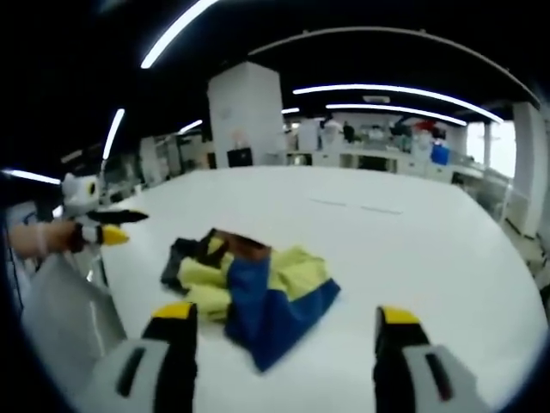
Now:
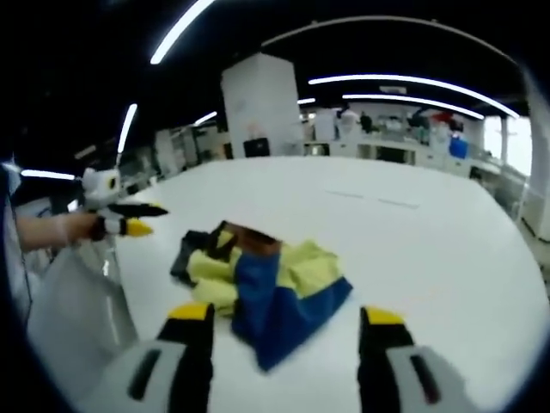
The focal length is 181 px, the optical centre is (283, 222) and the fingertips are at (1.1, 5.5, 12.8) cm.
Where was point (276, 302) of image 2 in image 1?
[267, 304]
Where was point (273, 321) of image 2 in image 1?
[266, 323]
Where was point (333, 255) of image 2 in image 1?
[320, 260]
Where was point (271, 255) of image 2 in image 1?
[260, 260]
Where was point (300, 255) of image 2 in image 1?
[288, 260]
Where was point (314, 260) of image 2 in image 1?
[301, 264]
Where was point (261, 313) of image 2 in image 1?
[255, 316]
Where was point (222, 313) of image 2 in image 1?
[214, 317]
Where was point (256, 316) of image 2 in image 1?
[249, 319]
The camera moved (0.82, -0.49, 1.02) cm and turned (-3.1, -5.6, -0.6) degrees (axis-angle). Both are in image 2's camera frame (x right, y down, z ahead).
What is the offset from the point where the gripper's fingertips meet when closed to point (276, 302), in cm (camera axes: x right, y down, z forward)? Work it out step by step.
In image 1: (267, 304)
Lens distortion: too large to triangulate
Estimated depth ≈ 17.7 cm
Right of the camera ≈ -0.7 cm
Down from the camera ≈ 8.4 cm
From the fingertips = (right, down, depth) − fingertips = (-0.7, 8.4, 17.7) − (1.1, 5.5, 12.8) = (-1.8, 2.9, 4.9) cm
Between the fingers? no
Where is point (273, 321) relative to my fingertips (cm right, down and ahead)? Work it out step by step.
In image 1: (266, 323)
Lens distortion: too large to triangulate
Estimated depth ≈ 16.5 cm
Right of the camera ≈ -1.0 cm
Down from the camera ≈ 10.1 cm
From the fingertips = (right, down, depth) − fingertips = (-1.0, 10.1, 16.5) − (1.1, 5.5, 12.8) = (-2.1, 4.6, 3.7) cm
Between the fingers? no
